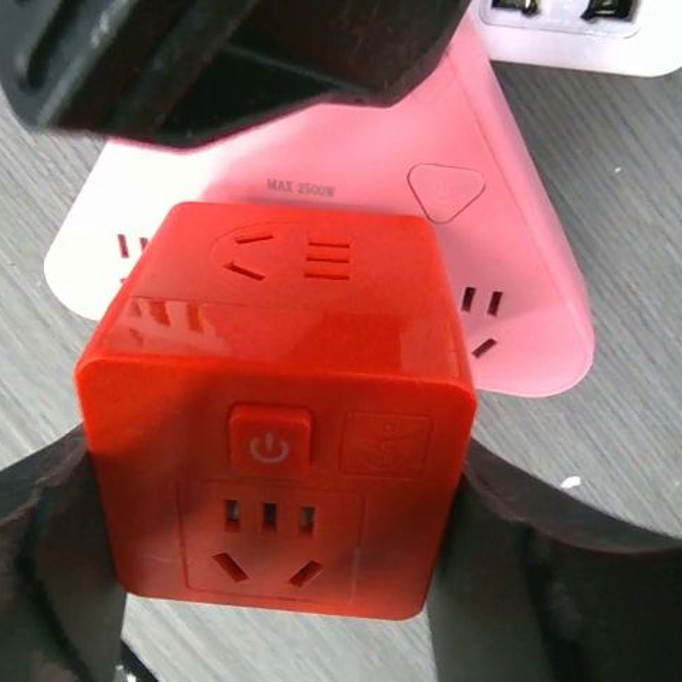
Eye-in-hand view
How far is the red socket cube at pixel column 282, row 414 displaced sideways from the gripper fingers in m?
0.002 right
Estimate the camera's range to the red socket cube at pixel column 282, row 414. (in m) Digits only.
0.089
